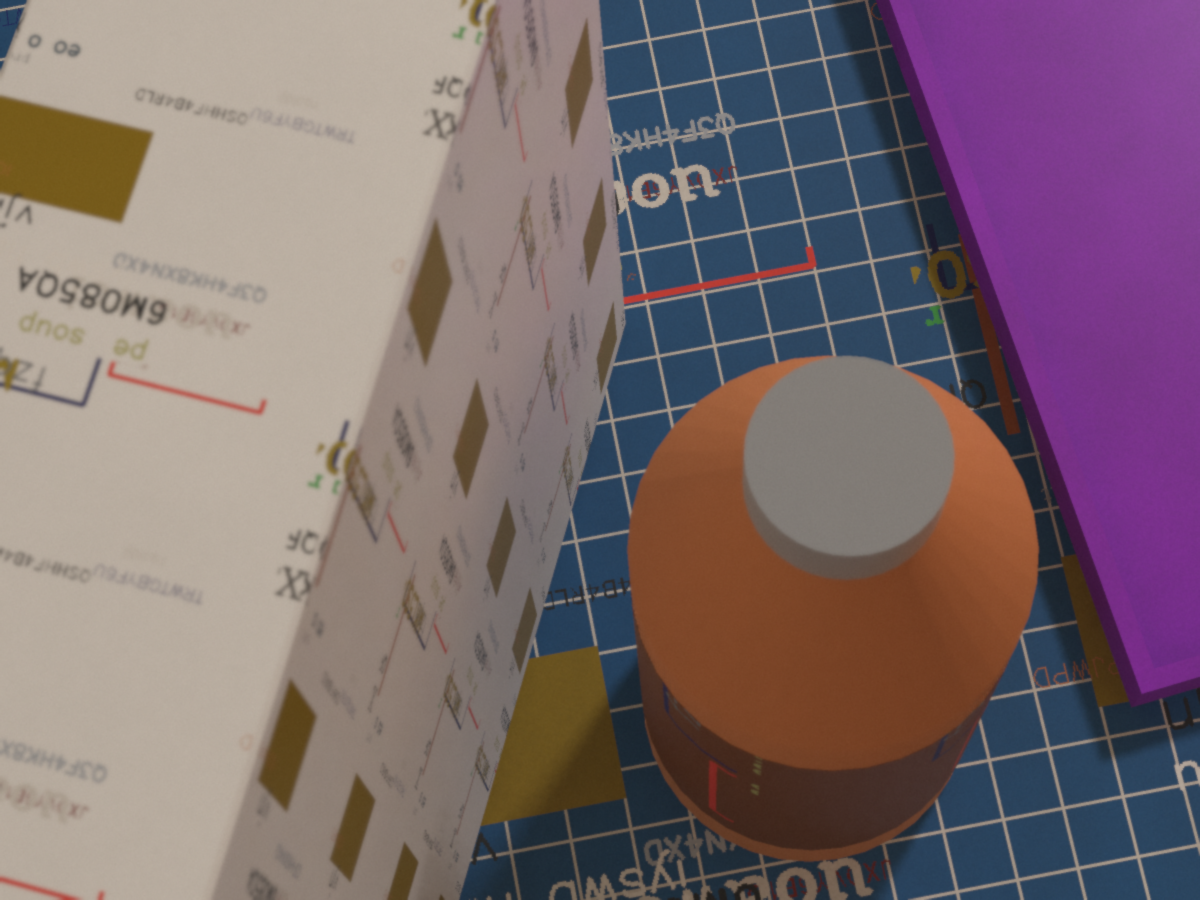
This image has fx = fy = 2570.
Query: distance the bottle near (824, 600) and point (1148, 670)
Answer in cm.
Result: 14.9 cm.
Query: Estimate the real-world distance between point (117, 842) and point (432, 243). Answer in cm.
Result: 8.5 cm.
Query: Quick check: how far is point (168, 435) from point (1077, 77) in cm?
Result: 30.4 cm.
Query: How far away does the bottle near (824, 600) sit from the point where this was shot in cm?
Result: 38.4 cm.
